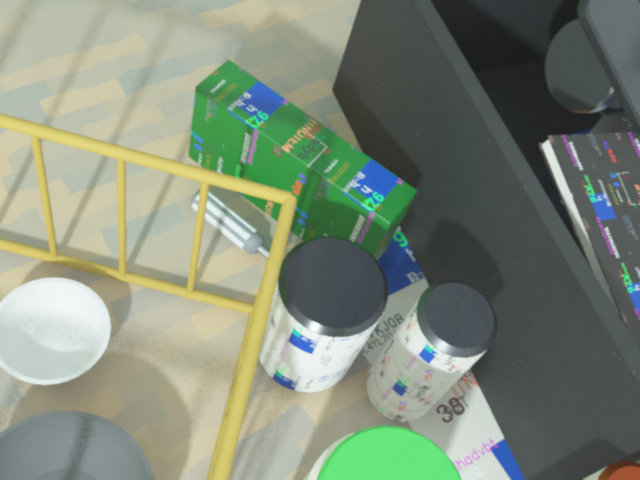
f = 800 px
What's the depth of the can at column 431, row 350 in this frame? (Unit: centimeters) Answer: 49.2 cm
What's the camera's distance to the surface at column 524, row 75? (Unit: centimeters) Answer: 80.9 cm
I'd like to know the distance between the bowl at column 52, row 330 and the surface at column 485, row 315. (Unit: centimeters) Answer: 30.5 cm
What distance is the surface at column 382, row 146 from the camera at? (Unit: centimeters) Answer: 68.1 cm
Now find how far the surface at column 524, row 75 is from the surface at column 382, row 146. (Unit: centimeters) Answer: 21.7 cm
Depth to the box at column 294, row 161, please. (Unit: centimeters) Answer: 59.2 cm
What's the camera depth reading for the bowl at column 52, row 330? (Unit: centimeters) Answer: 57.4 cm
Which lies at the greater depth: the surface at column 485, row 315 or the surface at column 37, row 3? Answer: the surface at column 37, row 3
